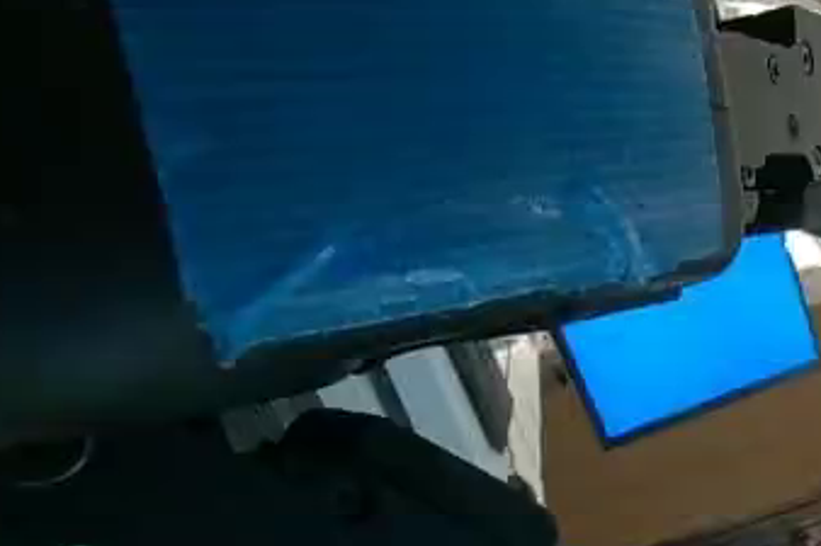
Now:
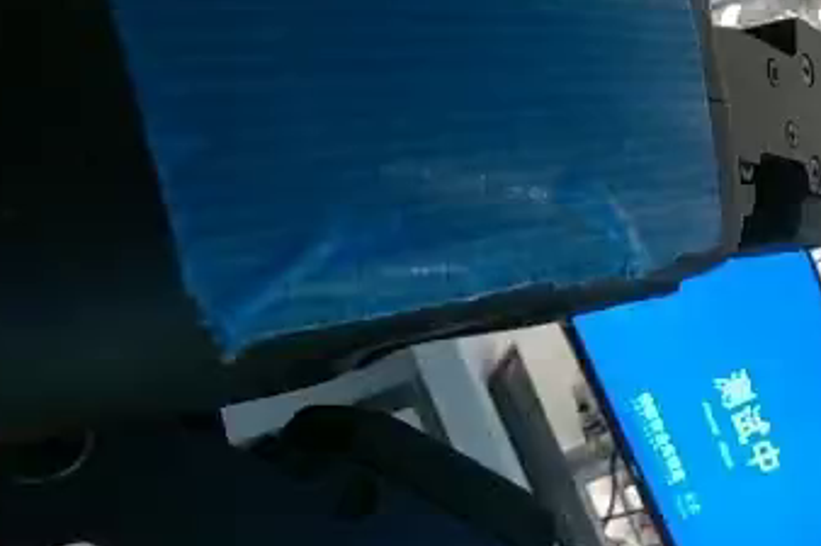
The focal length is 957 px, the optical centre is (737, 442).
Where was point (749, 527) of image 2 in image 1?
[647, 332]
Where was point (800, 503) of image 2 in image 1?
[701, 309]
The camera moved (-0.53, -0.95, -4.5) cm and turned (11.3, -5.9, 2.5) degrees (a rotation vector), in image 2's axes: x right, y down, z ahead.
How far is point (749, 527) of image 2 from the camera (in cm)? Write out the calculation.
In image 1: (647, 332)
Lens distortion: small
With the camera's turn undone = (647, 332) rotated by (-11.3, 5.9, -2.5) degrees = (746, 523)
Shift in y = 523 - 527 = -4 px, too small to triangulate
Depth by eye ≈ 134.2 cm
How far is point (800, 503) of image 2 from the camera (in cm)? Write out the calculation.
In image 1: (701, 309)
Lens distortion: small
With the camera's turn undone = (701, 309) rotated by (-11.3, 5.9, -2.5) degrees = (798, 498)
Shift in y = 498 - 503 = -5 px, too small to triangulate
Depth by eye ≈ 134.5 cm
